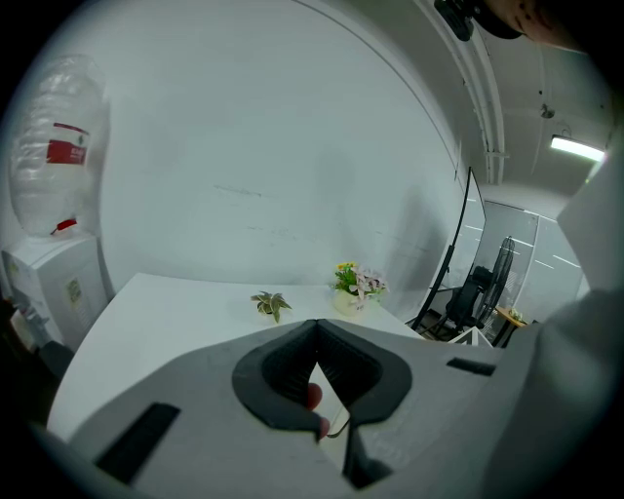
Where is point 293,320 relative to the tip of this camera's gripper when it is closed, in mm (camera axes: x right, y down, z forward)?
(-63, 148, 278)

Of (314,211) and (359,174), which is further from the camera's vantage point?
(359,174)

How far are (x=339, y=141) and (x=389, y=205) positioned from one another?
0.466m

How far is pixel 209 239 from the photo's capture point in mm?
432

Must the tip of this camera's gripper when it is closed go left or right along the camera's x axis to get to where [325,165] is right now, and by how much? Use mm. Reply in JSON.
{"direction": "right", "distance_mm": 39}

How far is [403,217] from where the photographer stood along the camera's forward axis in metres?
0.901

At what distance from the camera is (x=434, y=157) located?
934 millimetres

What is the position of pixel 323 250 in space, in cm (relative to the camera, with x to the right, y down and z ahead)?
(4.4, 1.0, 66.4)

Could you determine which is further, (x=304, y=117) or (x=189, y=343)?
(x=304, y=117)

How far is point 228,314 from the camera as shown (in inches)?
12.83

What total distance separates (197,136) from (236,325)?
55.8 centimetres

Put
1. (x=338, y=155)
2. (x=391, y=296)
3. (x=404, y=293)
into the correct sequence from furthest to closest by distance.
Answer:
(x=404, y=293) > (x=391, y=296) > (x=338, y=155)

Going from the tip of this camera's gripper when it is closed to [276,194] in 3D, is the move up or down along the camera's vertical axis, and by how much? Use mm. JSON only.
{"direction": "up", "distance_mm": 247}

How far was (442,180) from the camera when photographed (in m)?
1.102

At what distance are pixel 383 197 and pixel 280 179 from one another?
0.575 m

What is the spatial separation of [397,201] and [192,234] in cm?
103.8

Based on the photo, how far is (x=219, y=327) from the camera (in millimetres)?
277

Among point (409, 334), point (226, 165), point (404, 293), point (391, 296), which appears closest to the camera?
point (226, 165)

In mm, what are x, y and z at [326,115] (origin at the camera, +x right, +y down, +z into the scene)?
(51, -543, 477)

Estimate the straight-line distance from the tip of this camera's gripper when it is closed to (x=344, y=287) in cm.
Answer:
37.8

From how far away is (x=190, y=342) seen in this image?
0.211 m

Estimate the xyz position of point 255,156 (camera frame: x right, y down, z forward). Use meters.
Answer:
(-0.192, -0.308, 0.426)

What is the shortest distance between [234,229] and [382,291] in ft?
1.779

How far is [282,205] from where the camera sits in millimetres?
519

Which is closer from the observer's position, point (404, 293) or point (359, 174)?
point (359, 174)

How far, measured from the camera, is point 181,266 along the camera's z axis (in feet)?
1.331

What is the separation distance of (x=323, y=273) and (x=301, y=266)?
0.127m
